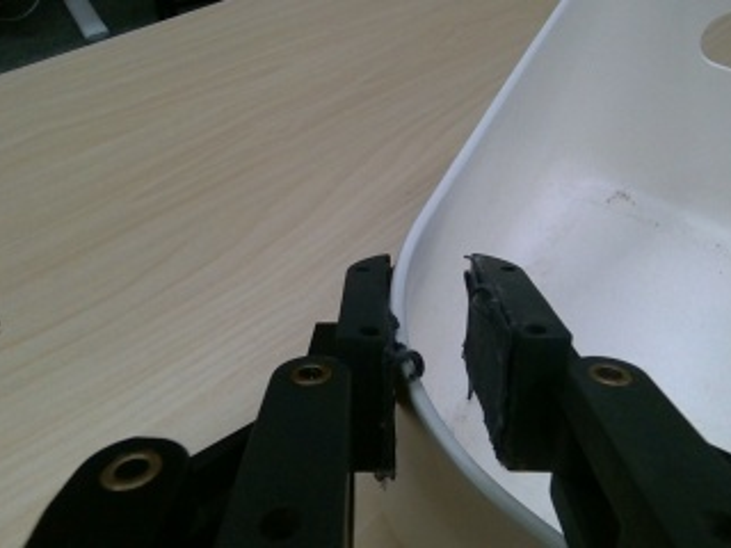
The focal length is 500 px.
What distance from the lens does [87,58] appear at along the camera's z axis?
1.277 feet

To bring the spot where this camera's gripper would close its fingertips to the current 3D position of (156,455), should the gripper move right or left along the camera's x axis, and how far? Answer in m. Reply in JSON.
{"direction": "left", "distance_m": 0.041}

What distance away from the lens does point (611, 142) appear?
0.28 metres

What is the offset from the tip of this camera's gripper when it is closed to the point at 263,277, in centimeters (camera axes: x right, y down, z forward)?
(-6.9, -0.6, 15.4)

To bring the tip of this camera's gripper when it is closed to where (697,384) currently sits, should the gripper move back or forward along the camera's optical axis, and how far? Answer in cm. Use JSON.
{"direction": "forward", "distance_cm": 11.0}

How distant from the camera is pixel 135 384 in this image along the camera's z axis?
233 millimetres

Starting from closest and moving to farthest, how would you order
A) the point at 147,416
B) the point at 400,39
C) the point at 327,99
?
1. the point at 147,416
2. the point at 327,99
3. the point at 400,39

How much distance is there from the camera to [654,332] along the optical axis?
0.24 m

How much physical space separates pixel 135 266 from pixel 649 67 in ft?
0.96

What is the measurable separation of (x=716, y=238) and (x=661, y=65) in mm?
101

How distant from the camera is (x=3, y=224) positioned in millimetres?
291

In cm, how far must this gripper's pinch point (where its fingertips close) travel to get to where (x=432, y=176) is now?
21.3

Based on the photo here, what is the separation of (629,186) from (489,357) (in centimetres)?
25.0

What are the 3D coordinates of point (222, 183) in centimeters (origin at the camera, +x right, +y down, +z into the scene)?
(-8.7, -5.5, 30.8)

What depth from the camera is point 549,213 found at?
0.28 m

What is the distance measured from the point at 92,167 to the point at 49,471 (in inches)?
7.34

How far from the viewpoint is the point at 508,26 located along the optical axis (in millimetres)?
421

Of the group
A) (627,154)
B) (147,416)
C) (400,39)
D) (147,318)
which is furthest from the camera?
(400,39)

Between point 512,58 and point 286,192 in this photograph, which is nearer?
point 286,192

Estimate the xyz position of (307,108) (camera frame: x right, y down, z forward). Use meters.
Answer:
(-0.041, -0.117, 0.352)

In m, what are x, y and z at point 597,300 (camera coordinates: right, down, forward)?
(0.121, 0.014, 0.252)

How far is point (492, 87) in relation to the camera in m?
0.37

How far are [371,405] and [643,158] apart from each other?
269 millimetres

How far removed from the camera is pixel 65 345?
24.5cm

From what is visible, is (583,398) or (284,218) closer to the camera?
(583,398)

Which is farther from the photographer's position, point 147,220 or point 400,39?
point 400,39

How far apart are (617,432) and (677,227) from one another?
267 mm
